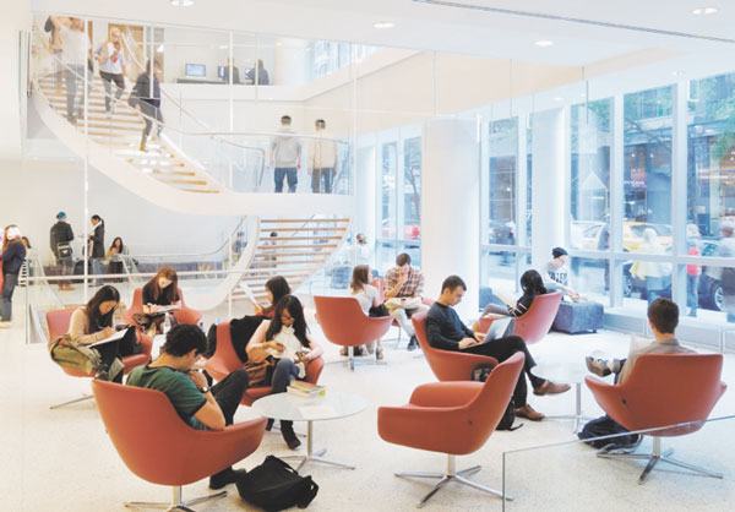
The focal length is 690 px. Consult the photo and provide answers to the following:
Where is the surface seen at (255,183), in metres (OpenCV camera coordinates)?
(-1.89, -1.23, 11.58)

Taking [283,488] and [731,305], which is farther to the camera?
[731,305]

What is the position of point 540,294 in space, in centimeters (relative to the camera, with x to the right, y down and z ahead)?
(203, 45, 805)

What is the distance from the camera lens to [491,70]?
11.9 m

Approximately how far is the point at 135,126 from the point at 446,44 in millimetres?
5533

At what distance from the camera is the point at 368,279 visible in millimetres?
8609

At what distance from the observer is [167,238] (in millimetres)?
19219

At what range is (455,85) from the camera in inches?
501

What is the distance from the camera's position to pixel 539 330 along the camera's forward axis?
8.06 m

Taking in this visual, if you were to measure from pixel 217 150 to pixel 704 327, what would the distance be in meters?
8.08

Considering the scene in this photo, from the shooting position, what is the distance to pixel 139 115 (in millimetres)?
11688

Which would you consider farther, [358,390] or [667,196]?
[667,196]

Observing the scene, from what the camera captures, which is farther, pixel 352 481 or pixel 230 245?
pixel 230 245

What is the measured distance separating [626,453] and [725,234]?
816cm

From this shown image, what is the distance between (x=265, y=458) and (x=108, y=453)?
51.2 inches

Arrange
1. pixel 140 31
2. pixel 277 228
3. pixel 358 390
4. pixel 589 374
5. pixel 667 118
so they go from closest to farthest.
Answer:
pixel 589 374 → pixel 358 390 → pixel 667 118 → pixel 277 228 → pixel 140 31

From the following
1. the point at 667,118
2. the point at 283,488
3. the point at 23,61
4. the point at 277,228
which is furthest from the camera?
the point at 277,228

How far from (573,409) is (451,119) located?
6260mm

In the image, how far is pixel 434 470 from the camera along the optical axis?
5.01m

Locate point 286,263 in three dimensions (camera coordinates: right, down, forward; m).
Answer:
(-1.60, 0.16, 13.45)

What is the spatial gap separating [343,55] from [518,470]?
1545 cm

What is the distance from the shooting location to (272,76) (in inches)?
678

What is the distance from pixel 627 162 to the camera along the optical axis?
38.1 ft
